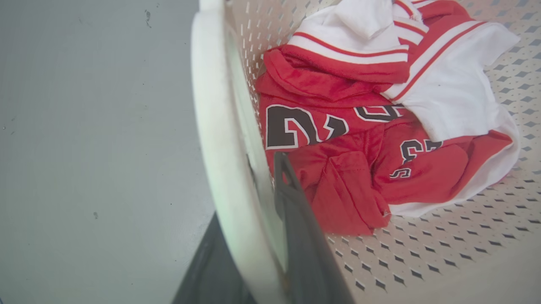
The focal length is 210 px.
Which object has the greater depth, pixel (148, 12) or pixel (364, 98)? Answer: Pixel (148, 12) is the farther one.
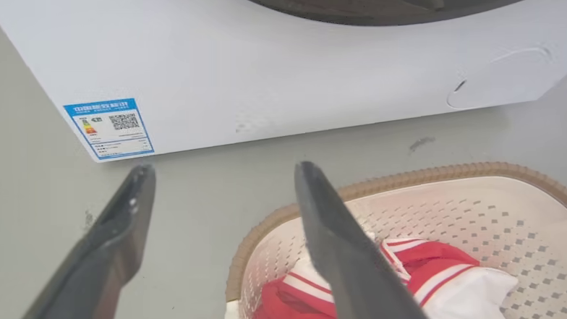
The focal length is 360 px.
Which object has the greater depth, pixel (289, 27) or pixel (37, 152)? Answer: Pixel (37, 152) is the farther one.
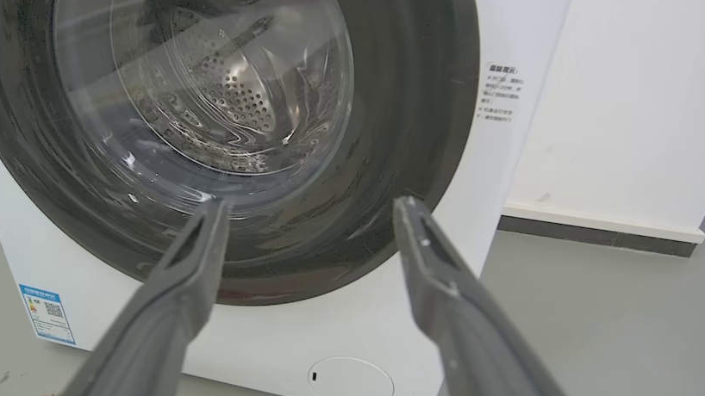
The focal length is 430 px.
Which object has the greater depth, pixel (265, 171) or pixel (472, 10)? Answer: Pixel (265, 171) is the farther one.
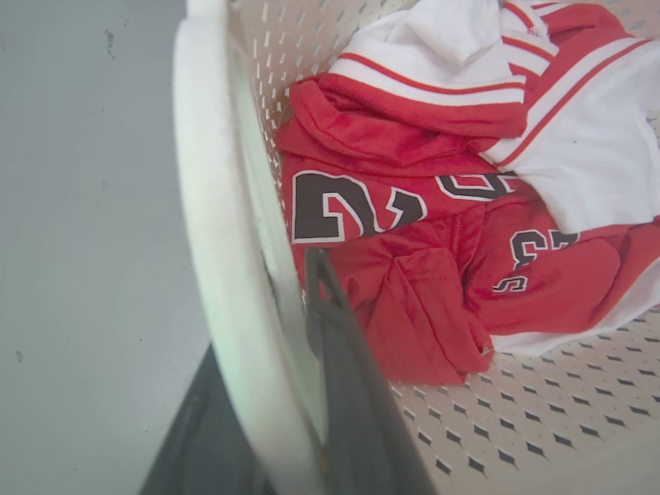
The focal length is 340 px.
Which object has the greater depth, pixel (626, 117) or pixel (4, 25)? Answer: Pixel (4, 25) is the farther one.
